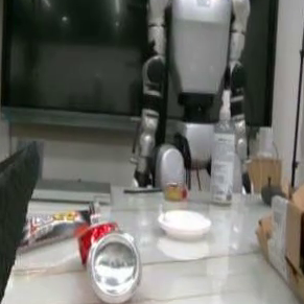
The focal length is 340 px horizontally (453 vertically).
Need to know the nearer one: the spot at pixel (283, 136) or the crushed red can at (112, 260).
the crushed red can at (112, 260)
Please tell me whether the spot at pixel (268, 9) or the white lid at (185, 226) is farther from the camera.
the spot at pixel (268, 9)
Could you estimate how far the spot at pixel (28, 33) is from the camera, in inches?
94.3 in
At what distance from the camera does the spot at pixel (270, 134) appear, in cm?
252.2 cm
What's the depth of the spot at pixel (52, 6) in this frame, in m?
2.400 m
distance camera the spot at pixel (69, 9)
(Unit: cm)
240.8 cm
